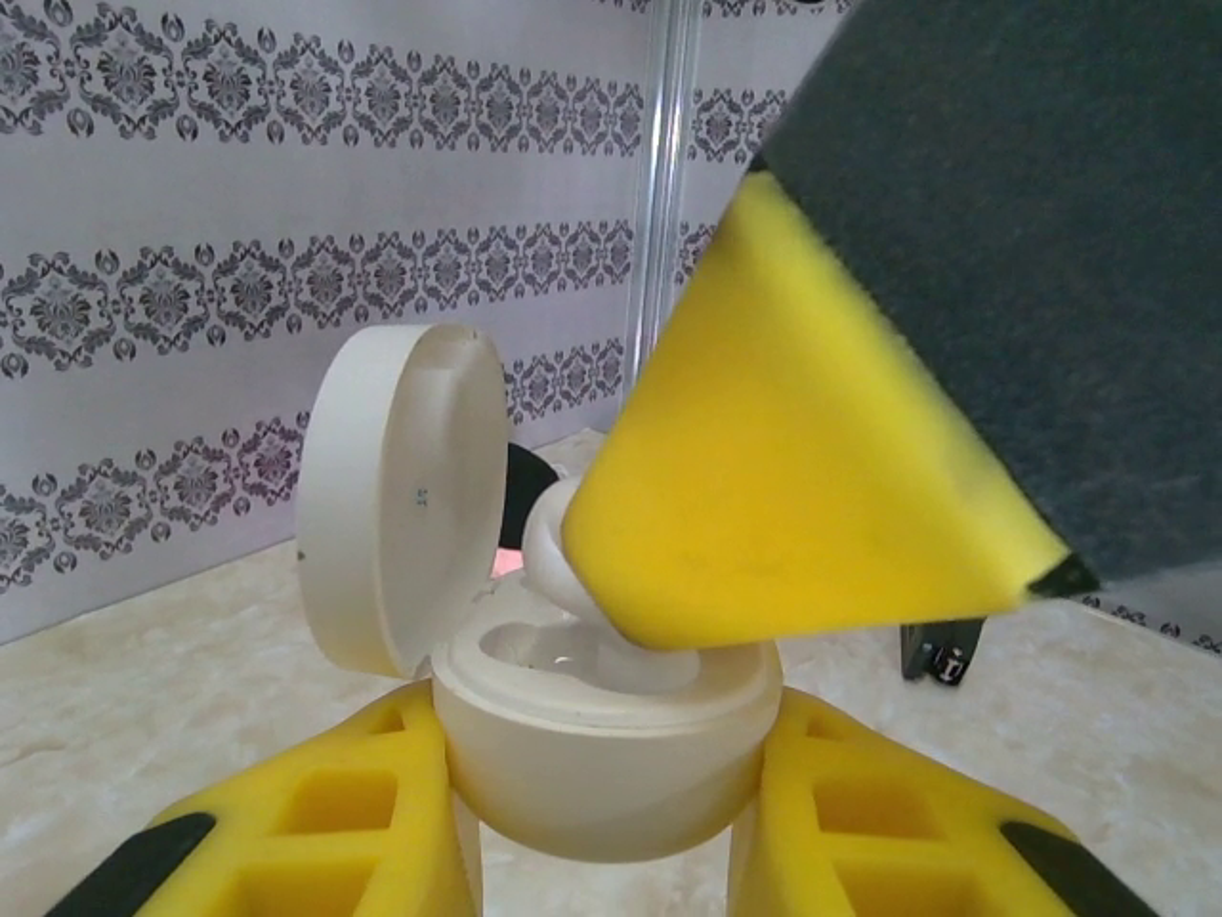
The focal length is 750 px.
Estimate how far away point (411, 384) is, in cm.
7.9
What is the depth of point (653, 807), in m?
0.070
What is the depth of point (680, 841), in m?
0.073
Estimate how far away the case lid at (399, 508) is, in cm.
7.8
